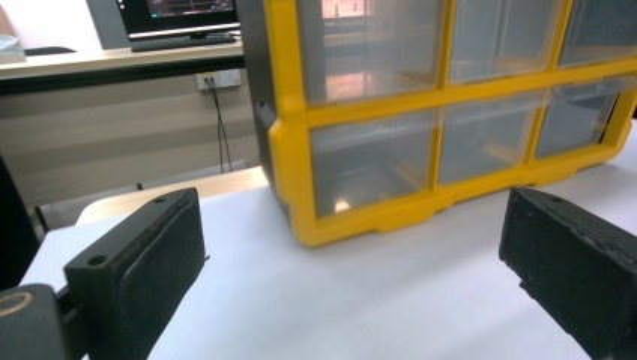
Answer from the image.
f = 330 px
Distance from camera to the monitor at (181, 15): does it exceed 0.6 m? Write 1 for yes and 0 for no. 1
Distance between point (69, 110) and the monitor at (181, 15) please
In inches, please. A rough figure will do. 22 in
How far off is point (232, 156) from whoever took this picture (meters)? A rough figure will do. 1.36 m
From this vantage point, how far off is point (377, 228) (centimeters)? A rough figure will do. 29 cm
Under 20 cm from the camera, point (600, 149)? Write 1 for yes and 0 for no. 0
